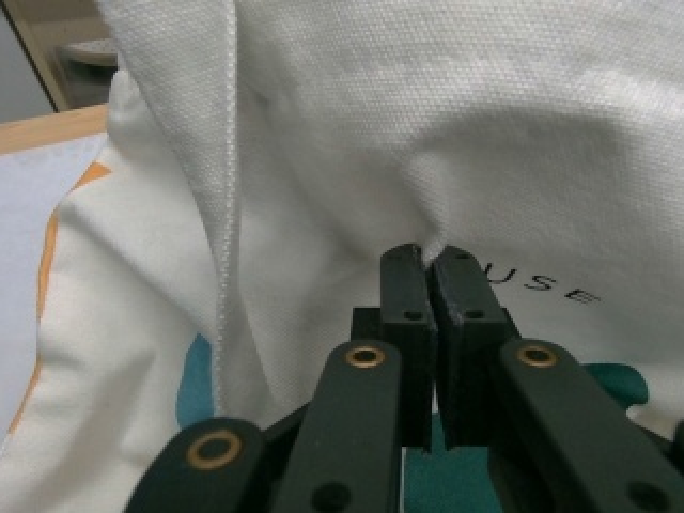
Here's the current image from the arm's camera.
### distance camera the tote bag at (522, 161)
8.7 centimeters

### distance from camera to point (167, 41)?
8.4 centimeters

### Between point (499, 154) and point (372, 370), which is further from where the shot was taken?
Point (499, 154)

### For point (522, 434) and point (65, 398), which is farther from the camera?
Point (65, 398)

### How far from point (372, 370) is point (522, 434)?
2.2 centimeters

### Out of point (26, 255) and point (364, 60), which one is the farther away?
Point (26, 255)

